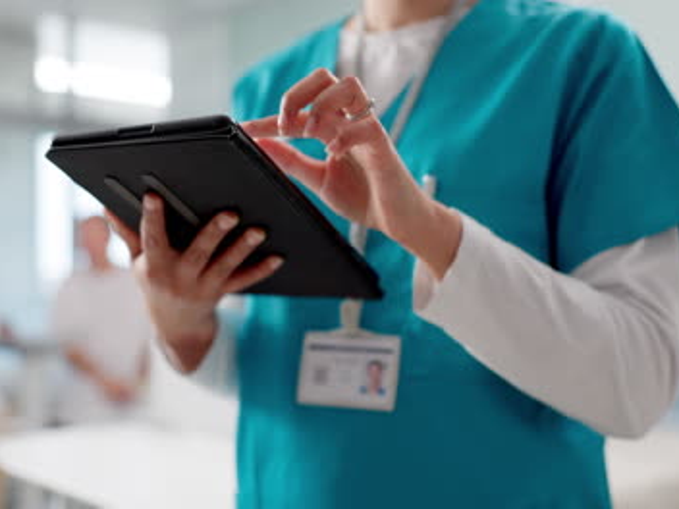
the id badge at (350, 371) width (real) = 0.083 metres
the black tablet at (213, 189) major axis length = 0.259 metres
